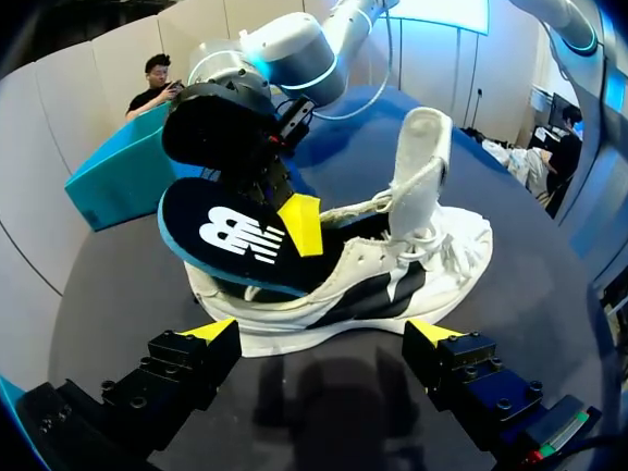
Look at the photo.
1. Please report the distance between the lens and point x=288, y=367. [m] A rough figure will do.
0.18 m.
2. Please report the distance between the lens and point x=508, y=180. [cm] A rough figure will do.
33 cm.
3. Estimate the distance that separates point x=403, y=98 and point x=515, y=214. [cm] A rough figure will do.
62 cm.
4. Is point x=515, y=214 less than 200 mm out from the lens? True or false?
False.
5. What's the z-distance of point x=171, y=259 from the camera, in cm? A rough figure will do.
28 cm.
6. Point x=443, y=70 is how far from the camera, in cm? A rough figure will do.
148 cm.
